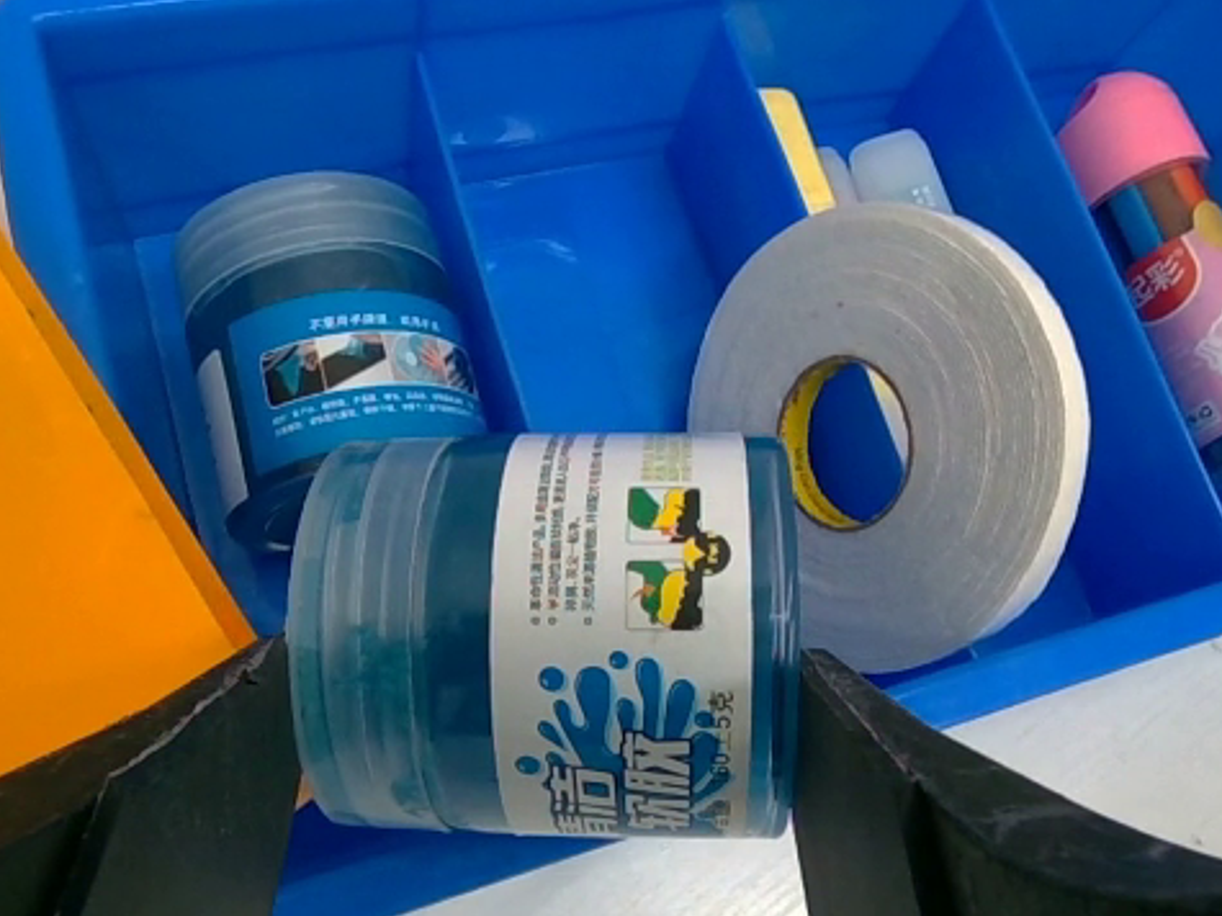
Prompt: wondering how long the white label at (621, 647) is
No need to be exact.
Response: My estimate is 0.06m.

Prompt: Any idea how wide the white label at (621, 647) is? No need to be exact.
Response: Somewhere near 0.03m.

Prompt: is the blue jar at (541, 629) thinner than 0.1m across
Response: Yes

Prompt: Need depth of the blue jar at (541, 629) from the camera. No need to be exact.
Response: About 0.13m.

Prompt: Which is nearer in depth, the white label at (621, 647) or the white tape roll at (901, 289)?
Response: Going with the white label.

